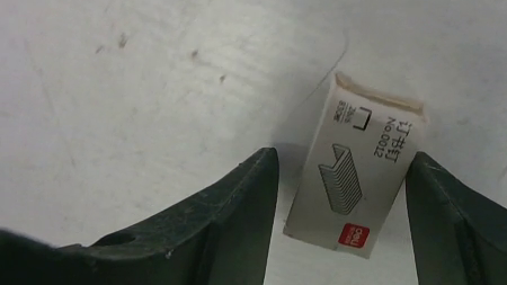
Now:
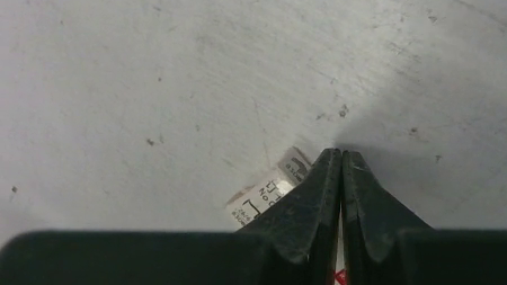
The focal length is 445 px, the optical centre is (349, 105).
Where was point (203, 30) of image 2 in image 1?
out of view
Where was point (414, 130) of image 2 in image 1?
[194, 53]
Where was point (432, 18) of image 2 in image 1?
out of view
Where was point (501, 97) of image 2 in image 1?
[270, 11]
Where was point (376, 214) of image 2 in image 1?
on the gripper
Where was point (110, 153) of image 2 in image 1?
out of view
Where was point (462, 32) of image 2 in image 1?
out of view
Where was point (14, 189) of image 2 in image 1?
out of view
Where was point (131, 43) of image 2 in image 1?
out of view
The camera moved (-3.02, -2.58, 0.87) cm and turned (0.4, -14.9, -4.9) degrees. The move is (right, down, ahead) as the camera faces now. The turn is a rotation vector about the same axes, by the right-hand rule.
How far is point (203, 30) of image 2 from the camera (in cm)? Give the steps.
Match in image 1: out of view, so can't triangulate
Estimated depth ≈ 15.3 cm
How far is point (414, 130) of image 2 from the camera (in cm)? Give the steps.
Match in image 1: (194, 53)
Lens distortion: small
With the camera's turn undone = (194, 53) rotated by (-0.4, 14.9, 4.9) degrees = (320, 51)
Disparity in x = 320 - 414 = -94 px
Pixels from centre = 320 - 349 = -29 px
Depth = (focal length * move right - pixels from centre * move ahead) / disparity = (445 * (-3.02) - (-29) * 0.87) / (-94) = (-1343.9 - (-25.23)) / (-94) = -1318.67 / (-94) = 14.0 cm
